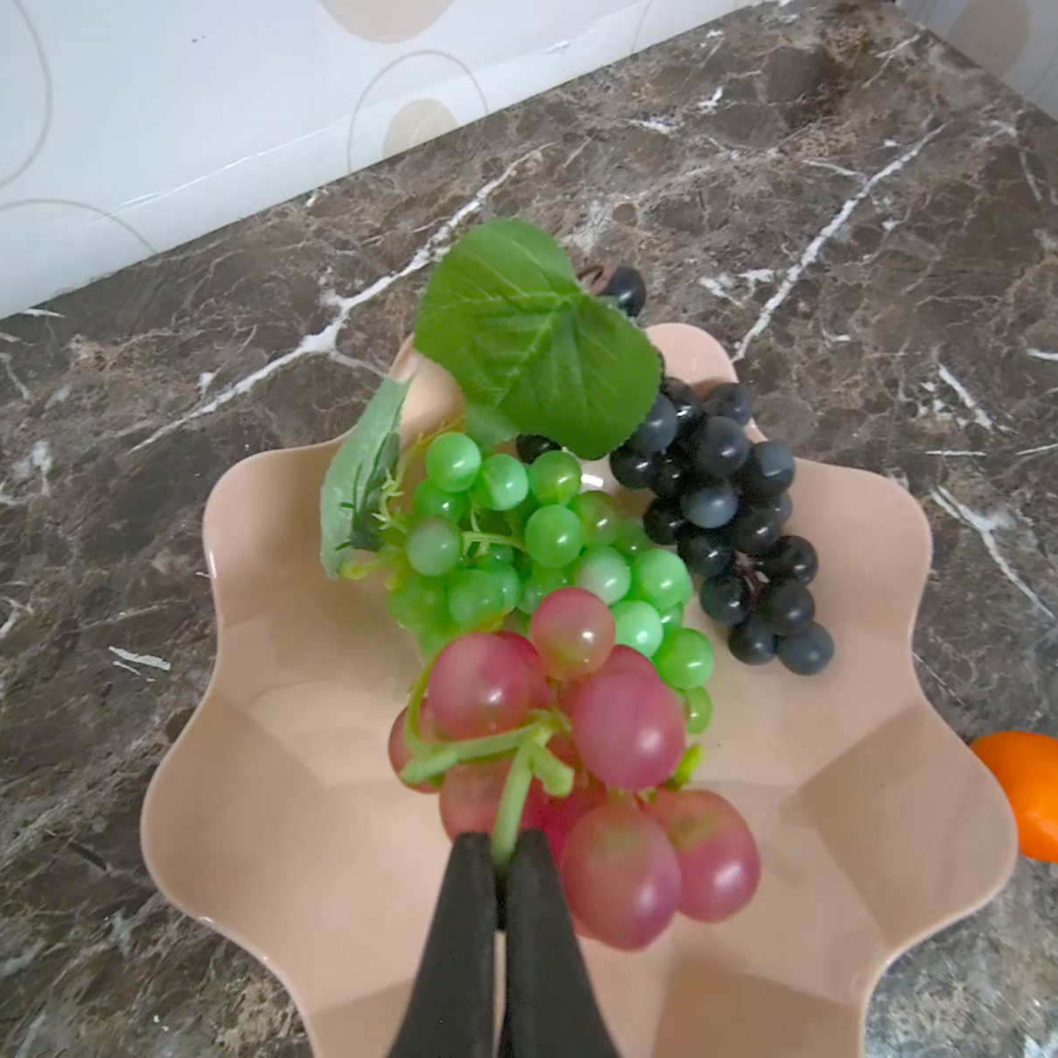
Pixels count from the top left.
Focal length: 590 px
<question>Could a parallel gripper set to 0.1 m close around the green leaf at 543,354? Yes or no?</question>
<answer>yes</answer>
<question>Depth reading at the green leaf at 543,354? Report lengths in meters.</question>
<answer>0.176 m</answer>
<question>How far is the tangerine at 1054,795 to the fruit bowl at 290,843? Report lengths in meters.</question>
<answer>0.261 m</answer>
